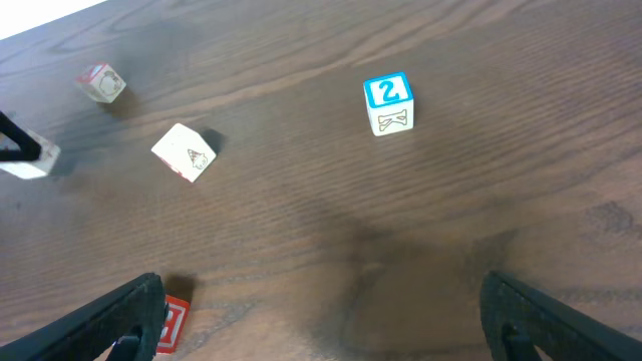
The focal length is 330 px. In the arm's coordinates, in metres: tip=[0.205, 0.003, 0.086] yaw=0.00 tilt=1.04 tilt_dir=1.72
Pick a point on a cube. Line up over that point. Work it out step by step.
Cube: pixel (386, 89)
Where the gripper would land: (363, 343)
Error right in the image ≈ 0.031 m
Error up in the image ≈ 0.152 m
Image right, in the arm's axes = (cos(yaw), sin(yaw)) = (cos(0.00), sin(0.00)) = (1.000, 0.000)
Image up, in the arm's axes = (-sin(yaw), cos(yaw)) = (0.000, 1.000)
Move = error right × image right + error up × image up = 0.031 × (1.000, 0.000) + 0.152 × (0.000, 1.000) = (0.031, 0.152) m
Goal = tip + move = (0.205, 0.003) + (0.031, 0.152) = (0.236, 0.155) m
Distance to move = √(0.031² + 0.152²) = 0.155 m
Lined up already (within 0.02 m)? 0.155 ≥ 0.02, so no
